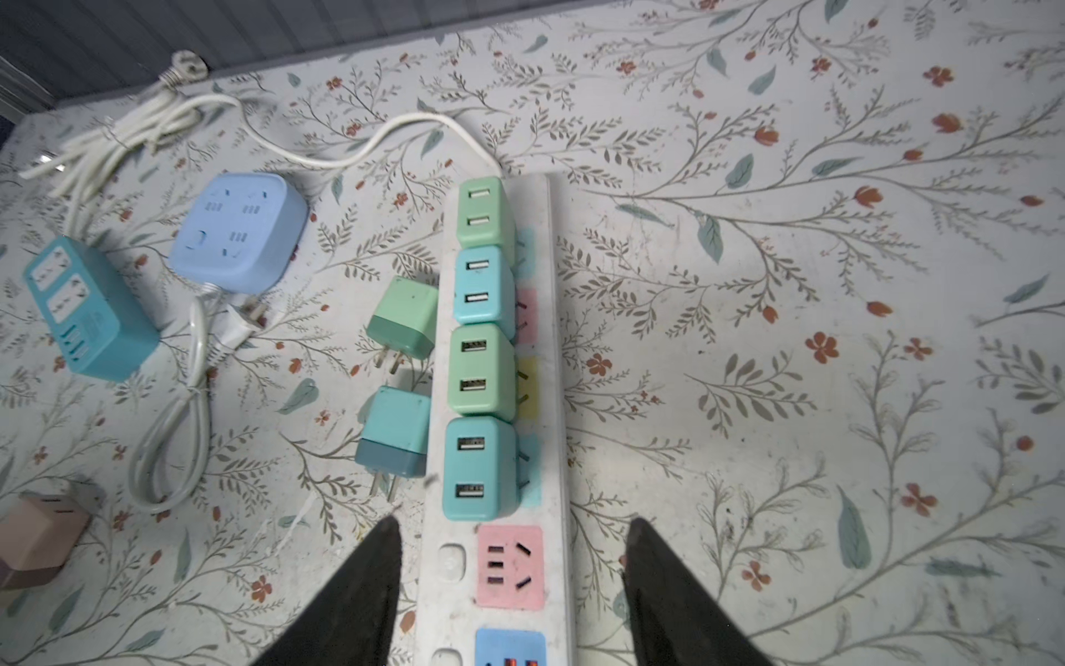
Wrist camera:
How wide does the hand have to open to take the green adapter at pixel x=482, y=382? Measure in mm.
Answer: 32 mm
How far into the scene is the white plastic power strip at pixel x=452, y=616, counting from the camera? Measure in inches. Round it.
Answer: 7 in
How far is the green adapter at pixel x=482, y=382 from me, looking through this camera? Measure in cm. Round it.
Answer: 17 cm
